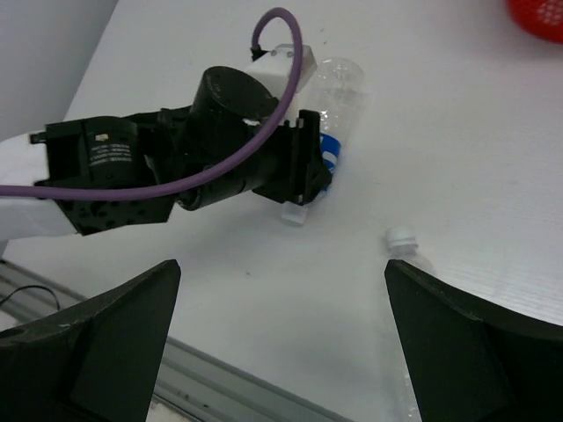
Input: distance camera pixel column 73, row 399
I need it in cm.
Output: about 7.6cm
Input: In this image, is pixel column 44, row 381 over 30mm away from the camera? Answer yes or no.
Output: yes
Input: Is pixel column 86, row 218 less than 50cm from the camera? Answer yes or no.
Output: yes
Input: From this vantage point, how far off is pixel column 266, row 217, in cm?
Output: about 48.3cm
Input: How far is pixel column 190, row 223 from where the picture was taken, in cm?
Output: about 53.0cm
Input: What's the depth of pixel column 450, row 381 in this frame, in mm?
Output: about 91mm
